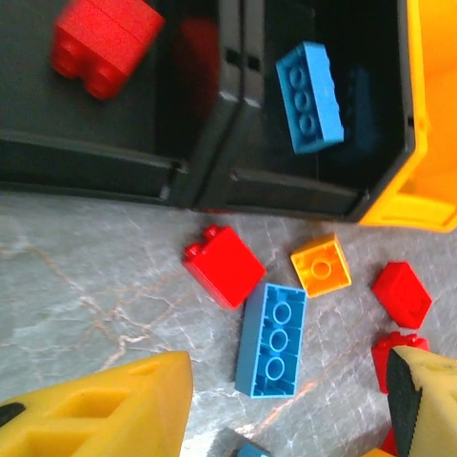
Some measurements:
Of the two objects the small orange lego located at (320,264) and the orange-yellow bin located at (455,166), the farther one from the fingertips is the orange-yellow bin.
In this photo, the way the small orange lego located at (320,264) must go, left or right, to reach the red lego located at (223,264) is left.
The orange-yellow bin located at (455,166) sits, compared with the blue brick located at (273,321), to the right in the photo.
In this shot, the vertical image direction of the red lego located at (223,264) with respect to the orange-yellow bin located at (455,166) is down.
Judged by distance to the camera, the orange-yellow bin located at (455,166) versus the red lego located at (223,264) is farther.
the orange-yellow bin located at (455,166) is the destination; in depth from the camera, the blue brick located at (273,321) goes farther
